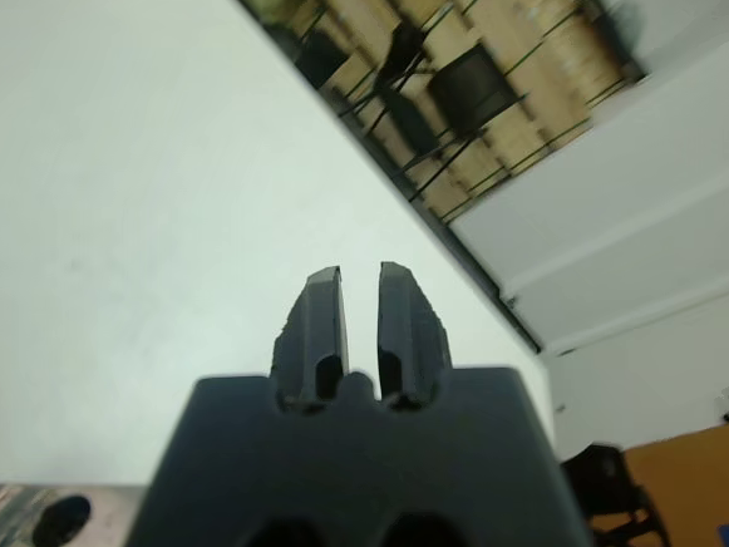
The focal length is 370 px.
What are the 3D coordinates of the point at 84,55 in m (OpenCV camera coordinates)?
(-0.208, -0.162, 0.279)

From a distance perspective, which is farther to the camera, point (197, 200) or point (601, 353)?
point (601, 353)

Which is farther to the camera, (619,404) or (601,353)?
(601,353)

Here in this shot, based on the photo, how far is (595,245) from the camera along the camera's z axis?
2217 millimetres

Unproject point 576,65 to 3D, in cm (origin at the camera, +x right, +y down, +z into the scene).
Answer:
(126.8, -124.1, 226.1)

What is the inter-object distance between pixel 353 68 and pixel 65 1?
95.83 inches

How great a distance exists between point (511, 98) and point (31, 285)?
235.1 centimetres

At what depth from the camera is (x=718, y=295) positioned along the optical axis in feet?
6.674

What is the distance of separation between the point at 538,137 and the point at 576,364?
148.4cm

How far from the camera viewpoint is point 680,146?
1.921 metres

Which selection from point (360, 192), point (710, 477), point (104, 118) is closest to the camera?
point (104, 118)

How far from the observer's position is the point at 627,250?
2.158 m

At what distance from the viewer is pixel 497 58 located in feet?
7.629

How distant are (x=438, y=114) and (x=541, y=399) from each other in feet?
6.784

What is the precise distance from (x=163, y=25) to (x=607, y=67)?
2647 mm

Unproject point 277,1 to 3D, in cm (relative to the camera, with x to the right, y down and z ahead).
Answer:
(-47.6, -149.3, 210.3)

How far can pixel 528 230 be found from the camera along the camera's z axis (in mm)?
2339

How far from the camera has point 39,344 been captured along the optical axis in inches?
6.66

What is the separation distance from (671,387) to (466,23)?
235.0cm

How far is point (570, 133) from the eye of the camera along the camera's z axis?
90.70 inches

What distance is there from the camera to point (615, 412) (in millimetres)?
1959

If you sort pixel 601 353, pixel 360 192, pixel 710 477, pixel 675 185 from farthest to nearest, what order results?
pixel 601 353
pixel 675 185
pixel 710 477
pixel 360 192

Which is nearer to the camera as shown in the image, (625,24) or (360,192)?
(360,192)
